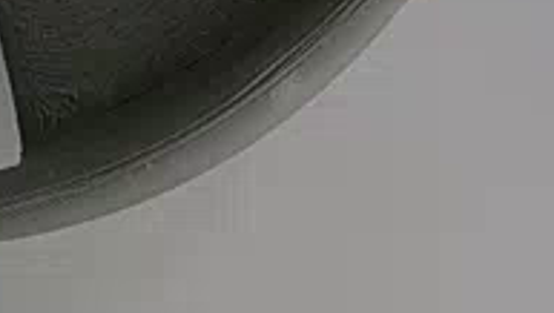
Pixel column 440, row 182 is at a depth of 22.7 cm.
In camera coordinates, pixel column 90, row 73 has a depth of 13.5 cm.
Between pixel column 50, row 73 and pixel column 170, row 248, the one that comes first in depth is pixel column 50, row 73.
